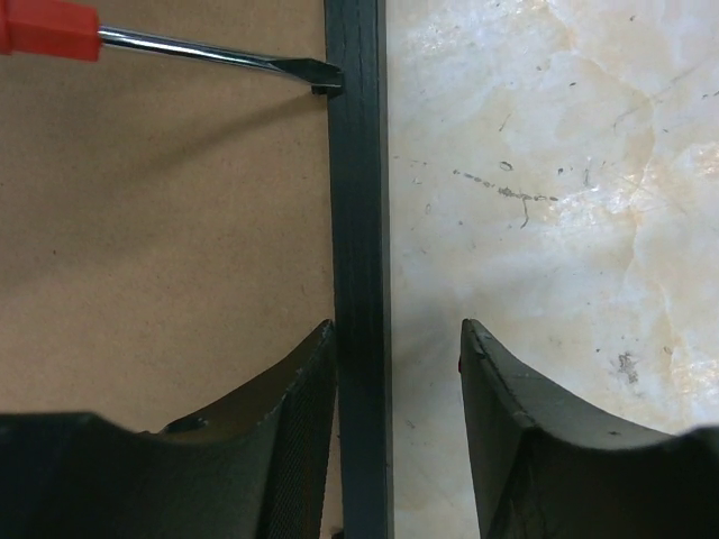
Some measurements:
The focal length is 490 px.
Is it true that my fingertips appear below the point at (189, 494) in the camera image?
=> No
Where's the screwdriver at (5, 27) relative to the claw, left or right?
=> Left
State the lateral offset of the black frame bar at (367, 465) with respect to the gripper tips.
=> Left 1.1cm
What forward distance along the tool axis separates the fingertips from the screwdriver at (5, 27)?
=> 0.9cm
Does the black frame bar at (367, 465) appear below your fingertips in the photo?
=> Yes
